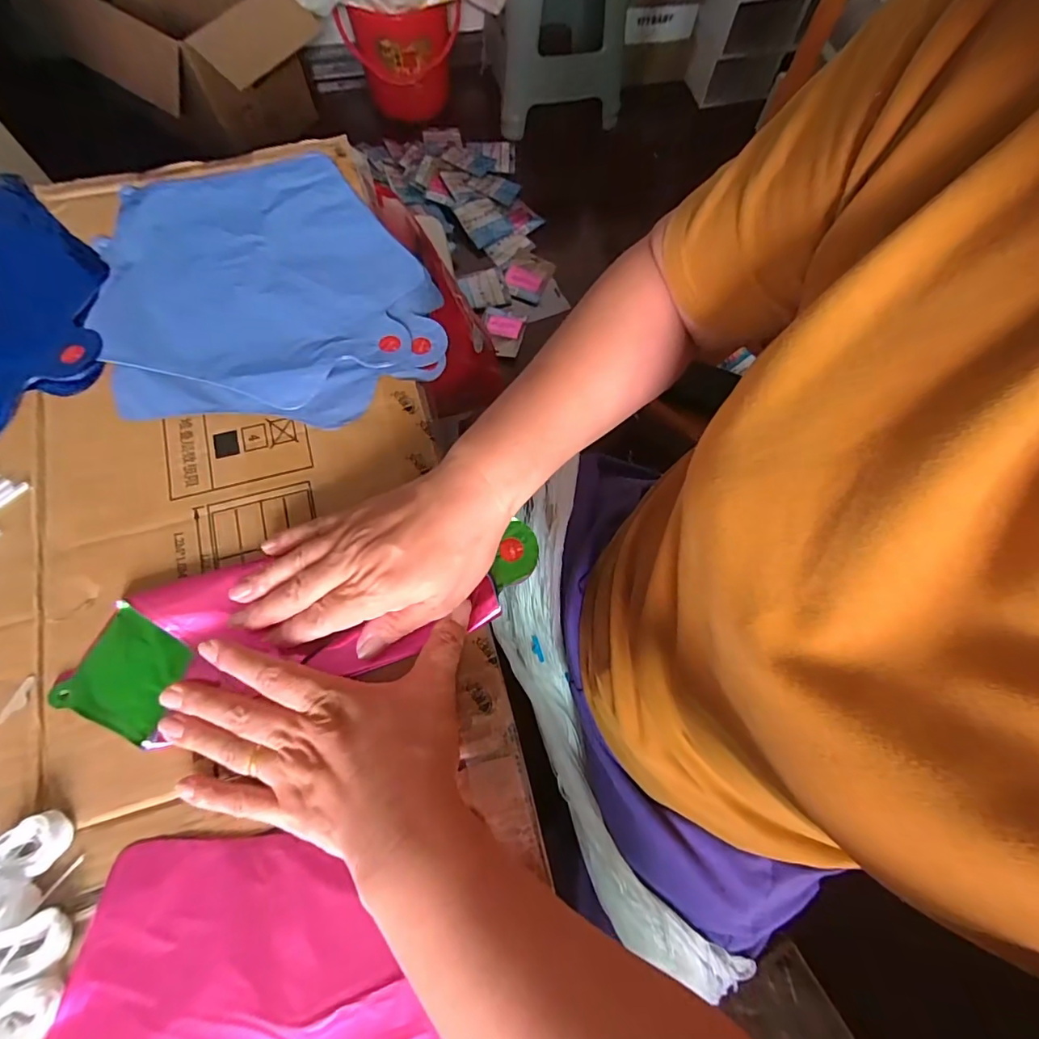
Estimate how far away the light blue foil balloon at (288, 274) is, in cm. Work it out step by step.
Edges: (93, 302), (441, 299)
True size: about 26.5 cm
Apparent size = sqrt((441 - 93)^2 + (302 - 299)^2) = 348 px
Focal length: about 500 px
Distance = focal length * true size / apparent size = 500 * 26.5 / 348 = 38.1 cm
